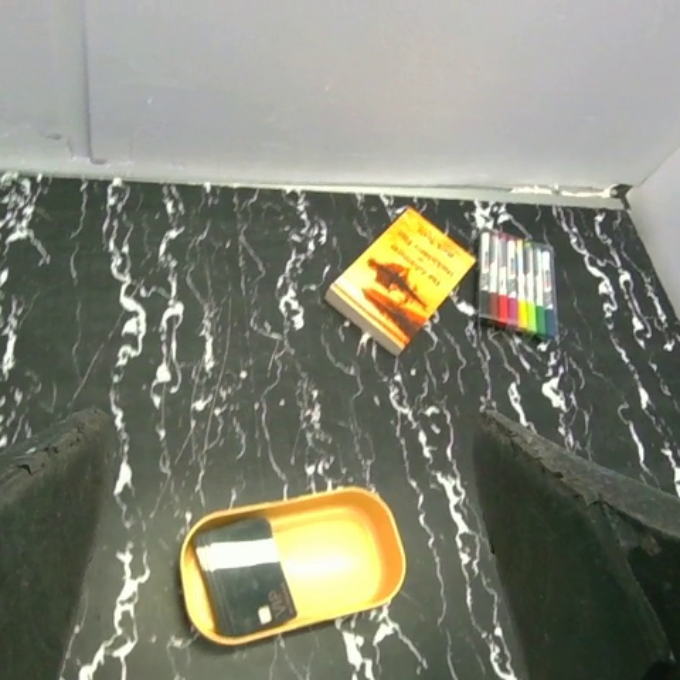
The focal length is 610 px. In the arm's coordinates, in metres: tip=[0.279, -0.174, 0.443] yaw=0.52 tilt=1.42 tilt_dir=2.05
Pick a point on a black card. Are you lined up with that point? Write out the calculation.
Black card: pixel (235, 546)
Going straight down, the gripper lands at: (172, 621)
Offset right in the picture ≈ 0.045 m
Offset up in the picture ≈ 0.057 m
Picture right, in the arm's axes = (cos(yaw), sin(yaw)) = (cos(0.52), sin(0.52)) = (0.868, 0.497)
Picture up, in the arm's axes = (-sin(yaw), cos(yaw)) = (-0.497, 0.868)
Move = offset right × picture right + offset up × picture up = 0.045 × (0.868, 0.497) + 0.057 × (-0.497, 0.868) = (0.011, 0.072) m
Target = tip + move = (0.279, -0.174) + (0.011, 0.072) = (0.290, -0.102) m
Distance to move = √(0.011² + 0.072²) = 0.073 m
Lined up (within 0.02 m)? 0.073 ≥ 0.02, so no
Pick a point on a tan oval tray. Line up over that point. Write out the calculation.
Tan oval tray: pixel (340, 548)
Going straight down, the gripper lands at: (172, 621)
Offset right in the picture ≈ 0.145 m
Offset up in the picture ≈ 0.064 m
Picture right, in the arm's axes = (cos(yaw), sin(yaw)) = (cos(0.52), sin(0.52)) = (0.868, 0.497)
Picture up, in the arm's axes = (-sin(yaw), cos(yaw)) = (-0.497, 0.868)
Move = offset right × picture right + offset up × picture up = 0.145 × (0.868, 0.497) + 0.064 × (-0.497, 0.868) = (0.094, 0.128) m
Target = tip + move = (0.279, -0.174) + (0.094, 0.128) = (0.373, -0.046) m
Distance to move = √(0.094² + 0.128²) = 0.159 m
Lined up to begin with (within 0.02 m)? 0.159 ≥ 0.02, so no
